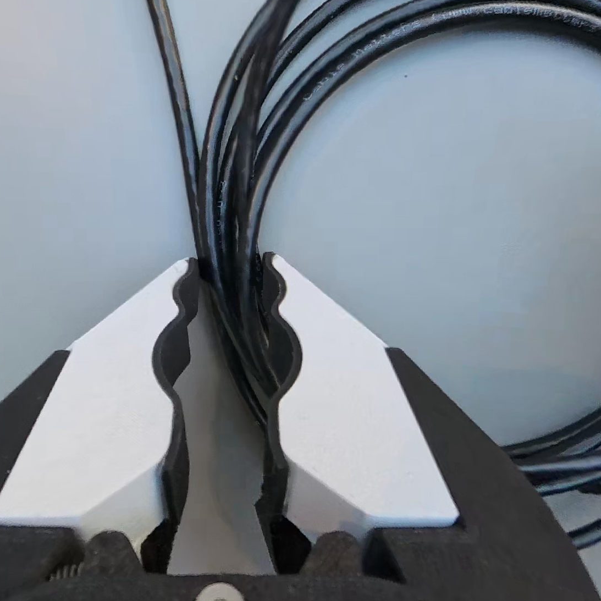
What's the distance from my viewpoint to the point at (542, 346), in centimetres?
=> roughly 17.7 cm
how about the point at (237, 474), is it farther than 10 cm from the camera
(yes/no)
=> yes
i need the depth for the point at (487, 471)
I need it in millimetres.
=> roughly 75 mm
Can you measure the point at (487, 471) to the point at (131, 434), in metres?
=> roughly 0.058 m
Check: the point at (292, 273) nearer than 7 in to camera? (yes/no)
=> yes
